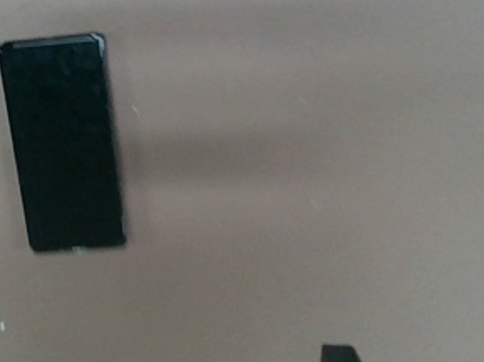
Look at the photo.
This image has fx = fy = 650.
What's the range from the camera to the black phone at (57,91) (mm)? Approximately 445 mm
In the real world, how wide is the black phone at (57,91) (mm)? Approximately 71 mm
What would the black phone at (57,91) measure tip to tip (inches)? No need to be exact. Approximately 6 in
